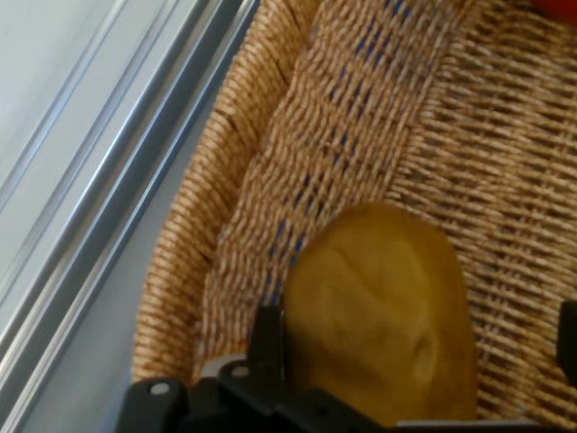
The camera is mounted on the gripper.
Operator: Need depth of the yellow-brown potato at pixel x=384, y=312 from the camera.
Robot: 0.170 m
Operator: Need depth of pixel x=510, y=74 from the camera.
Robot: 0.238 m
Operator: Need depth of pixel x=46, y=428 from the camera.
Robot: 0.327 m
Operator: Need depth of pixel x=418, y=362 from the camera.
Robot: 0.165 m
